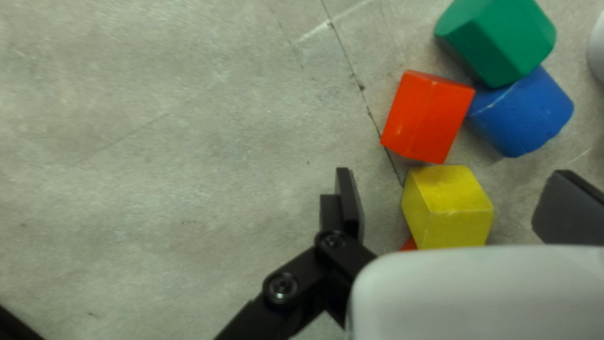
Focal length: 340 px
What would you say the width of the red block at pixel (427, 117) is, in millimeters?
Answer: 35 millimeters
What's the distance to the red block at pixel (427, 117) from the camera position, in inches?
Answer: 6.5 inches
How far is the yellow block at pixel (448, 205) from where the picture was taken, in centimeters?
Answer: 19.1 centimeters
